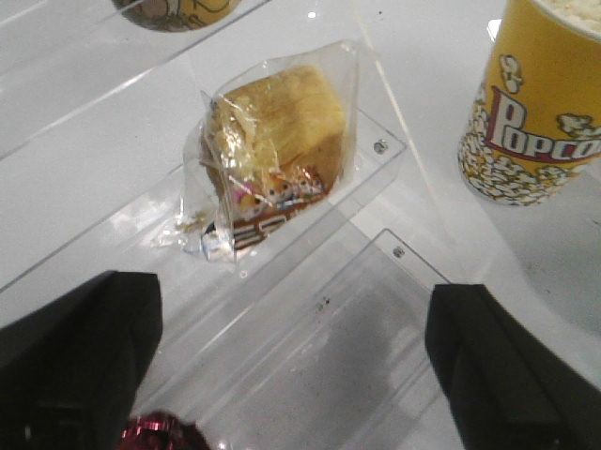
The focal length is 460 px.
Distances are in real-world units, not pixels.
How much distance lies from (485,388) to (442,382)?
21mm

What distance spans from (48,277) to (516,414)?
35.9 centimetres

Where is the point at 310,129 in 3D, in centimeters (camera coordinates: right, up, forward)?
(0.4, 3.3, 20.4)

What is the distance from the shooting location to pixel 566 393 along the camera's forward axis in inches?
2.91

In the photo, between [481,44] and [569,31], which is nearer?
[569,31]

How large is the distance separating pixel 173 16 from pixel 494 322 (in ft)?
0.561

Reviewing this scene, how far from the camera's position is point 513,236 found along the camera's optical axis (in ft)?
1.202

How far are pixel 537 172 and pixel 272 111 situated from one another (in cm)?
22.0

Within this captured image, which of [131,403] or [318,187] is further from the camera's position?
[318,187]

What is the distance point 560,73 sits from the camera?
25.7cm

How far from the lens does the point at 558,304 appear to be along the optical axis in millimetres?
337

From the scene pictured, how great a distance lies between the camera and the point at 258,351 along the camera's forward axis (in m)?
0.322

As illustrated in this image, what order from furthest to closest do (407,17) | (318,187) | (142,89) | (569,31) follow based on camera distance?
(407,17), (142,89), (569,31), (318,187)

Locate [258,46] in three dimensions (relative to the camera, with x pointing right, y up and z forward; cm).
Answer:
(-4.4, 16.3, 47.8)

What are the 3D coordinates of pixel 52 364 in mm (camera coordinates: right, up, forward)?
(-40, -26, 75)

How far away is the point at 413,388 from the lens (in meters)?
0.310

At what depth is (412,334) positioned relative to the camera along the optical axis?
12.95 inches

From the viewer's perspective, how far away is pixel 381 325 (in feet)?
1.088

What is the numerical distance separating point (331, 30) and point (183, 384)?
372 millimetres

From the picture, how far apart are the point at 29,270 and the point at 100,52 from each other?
245 mm

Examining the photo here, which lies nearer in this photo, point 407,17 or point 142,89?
point 142,89

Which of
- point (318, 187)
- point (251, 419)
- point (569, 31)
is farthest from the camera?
point (251, 419)

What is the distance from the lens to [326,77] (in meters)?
0.214
